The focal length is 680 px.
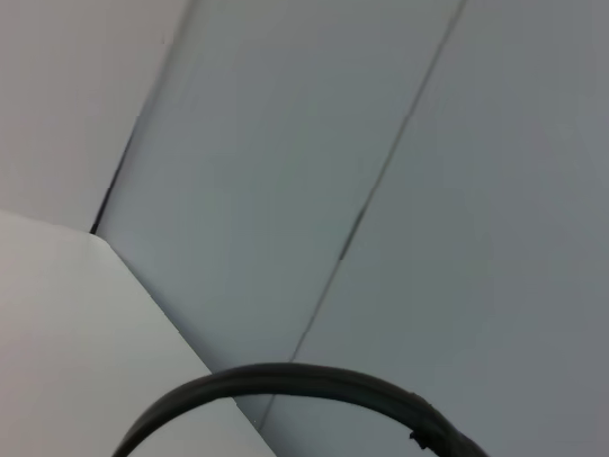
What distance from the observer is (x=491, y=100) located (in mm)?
482

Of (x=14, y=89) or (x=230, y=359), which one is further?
(x=14, y=89)

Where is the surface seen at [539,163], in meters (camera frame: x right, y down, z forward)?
(0.153, -0.042, 0.445)

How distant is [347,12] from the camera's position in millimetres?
608

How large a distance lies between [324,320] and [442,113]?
18.8cm

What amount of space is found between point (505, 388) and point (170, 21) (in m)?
0.570

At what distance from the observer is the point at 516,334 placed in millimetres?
431

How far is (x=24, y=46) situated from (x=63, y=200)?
18.1 cm

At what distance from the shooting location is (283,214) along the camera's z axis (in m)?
0.617

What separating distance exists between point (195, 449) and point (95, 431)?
7.4 centimetres

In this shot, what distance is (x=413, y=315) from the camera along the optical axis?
19.34 inches

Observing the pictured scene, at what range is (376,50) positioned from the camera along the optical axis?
574mm

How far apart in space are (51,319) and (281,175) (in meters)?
0.236

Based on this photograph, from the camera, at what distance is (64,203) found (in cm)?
81.5

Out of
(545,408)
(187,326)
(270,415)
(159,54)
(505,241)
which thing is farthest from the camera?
(159,54)

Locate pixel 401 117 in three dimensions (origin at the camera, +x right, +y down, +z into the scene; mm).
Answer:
(77, -88, 540)

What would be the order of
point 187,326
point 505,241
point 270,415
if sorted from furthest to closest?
point 187,326 → point 270,415 → point 505,241

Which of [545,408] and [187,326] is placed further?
[187,326]

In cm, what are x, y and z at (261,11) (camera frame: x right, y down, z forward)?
(-4.3, -22.0, 70.1)

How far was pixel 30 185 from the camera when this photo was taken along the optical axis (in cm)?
78.5

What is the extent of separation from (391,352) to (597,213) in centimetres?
17.5

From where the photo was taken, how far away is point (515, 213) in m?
0.450

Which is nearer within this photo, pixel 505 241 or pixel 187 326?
pixel 505 241
